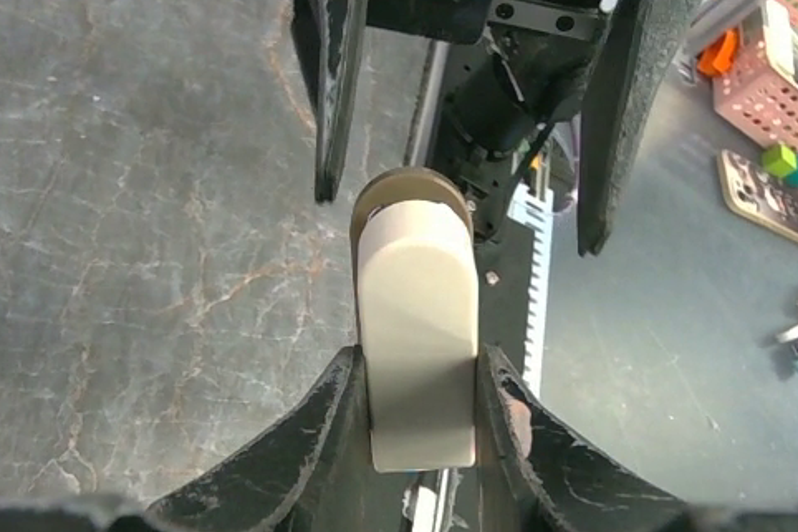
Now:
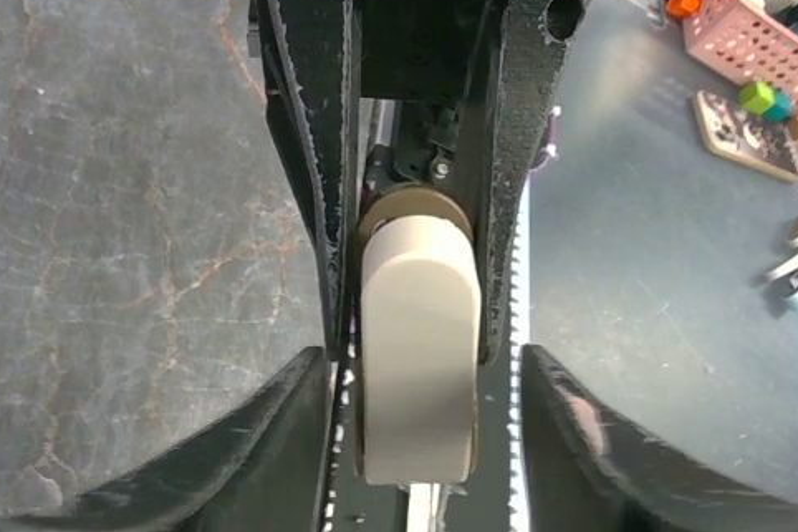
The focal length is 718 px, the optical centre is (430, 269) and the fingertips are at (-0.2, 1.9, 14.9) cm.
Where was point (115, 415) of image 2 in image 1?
[137, 417]
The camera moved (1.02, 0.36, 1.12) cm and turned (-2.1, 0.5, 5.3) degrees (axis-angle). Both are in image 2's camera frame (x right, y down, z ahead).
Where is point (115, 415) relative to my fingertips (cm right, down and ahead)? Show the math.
Match in image 1: (137, 417)
Lens distortion: small
Corrected for the turn = (137, 417) rotated by (2.1, -0.5, -5.3) degrees = (146, 417)
Shift in x = 146 - 115 = 31 px
Pixels from centre = 146 - 430 = -284 px
Depth = (focal length · move right - pixels from centre · move ahead) / shift = (718 · 1.02 - (-284) · 1.12) / 31 = (732.36 - (-318.08)) / 31 = 1050.44 / 31 = 33.9 cm
Right of the camera = (x - centre x) · depth / focal length = (115 - 430) · 33.9 / 718 = -14.9 cm
Down from the camera = (y - centre y) · depth / focal length = (415 - 269) · 33.9 / 718 = 6.9 cm
From the fingertips = (right, down, depth) - fingertips = (-14.9, 6.9, 33.9) - (-0.2, 1.9, 14.9) = (-14.7, 5.0, 19.0) cm
Is that point where the fingertips would close? no
